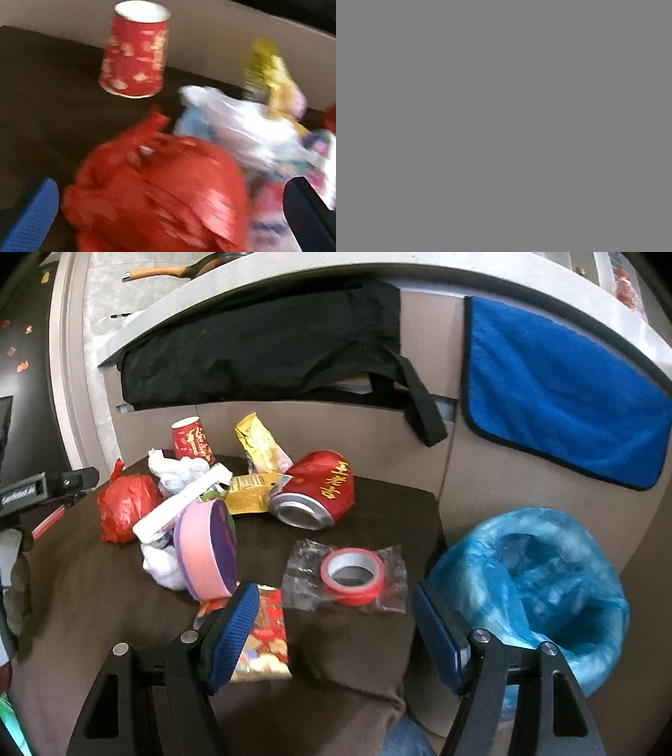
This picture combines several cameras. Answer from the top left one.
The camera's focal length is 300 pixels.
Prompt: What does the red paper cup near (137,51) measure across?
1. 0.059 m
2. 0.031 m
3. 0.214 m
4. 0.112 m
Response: 1

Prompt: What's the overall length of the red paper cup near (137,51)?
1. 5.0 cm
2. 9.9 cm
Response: 2

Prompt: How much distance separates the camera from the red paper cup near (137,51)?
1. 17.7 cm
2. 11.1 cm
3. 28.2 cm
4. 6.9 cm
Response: 3

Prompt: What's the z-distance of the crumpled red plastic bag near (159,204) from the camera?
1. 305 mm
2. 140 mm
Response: 2

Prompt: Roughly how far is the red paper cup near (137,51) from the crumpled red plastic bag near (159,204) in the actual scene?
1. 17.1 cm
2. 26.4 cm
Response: 1

